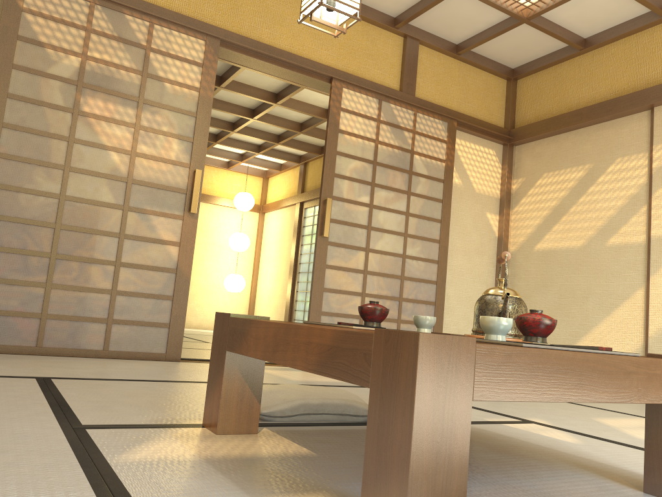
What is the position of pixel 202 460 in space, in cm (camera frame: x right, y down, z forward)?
(-30, 50, 136)

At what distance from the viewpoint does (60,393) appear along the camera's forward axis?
2112 mm

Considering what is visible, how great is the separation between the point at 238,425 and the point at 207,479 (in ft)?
1.56

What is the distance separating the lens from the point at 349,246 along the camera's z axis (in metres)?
4.52

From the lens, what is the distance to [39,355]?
3319mm

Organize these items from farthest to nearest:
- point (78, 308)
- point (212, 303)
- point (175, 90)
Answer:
point (212, 303)
point (175, 90)
point (78, 308)

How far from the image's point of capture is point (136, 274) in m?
3.68

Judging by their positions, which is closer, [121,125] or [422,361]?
[422,361]

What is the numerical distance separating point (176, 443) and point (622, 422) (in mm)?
2272

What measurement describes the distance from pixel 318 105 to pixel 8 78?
433 centimetres

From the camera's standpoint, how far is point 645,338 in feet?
13.9

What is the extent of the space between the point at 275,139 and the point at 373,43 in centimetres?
384

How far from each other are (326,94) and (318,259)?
2.83 meters

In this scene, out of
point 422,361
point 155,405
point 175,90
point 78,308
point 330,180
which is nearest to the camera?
point 422,361

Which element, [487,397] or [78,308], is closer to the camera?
[487,397]

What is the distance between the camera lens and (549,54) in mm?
5304

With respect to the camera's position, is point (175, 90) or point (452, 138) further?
point (452, 138)

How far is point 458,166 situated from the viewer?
17.5 ft

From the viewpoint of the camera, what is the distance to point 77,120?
11.7 feet

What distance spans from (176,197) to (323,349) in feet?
9.46

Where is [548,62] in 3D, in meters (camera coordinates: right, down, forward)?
(2.01, -1.72, 5.30)

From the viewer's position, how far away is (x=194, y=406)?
2.11m

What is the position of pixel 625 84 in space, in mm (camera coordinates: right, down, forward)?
(2399, -1335, 4671)
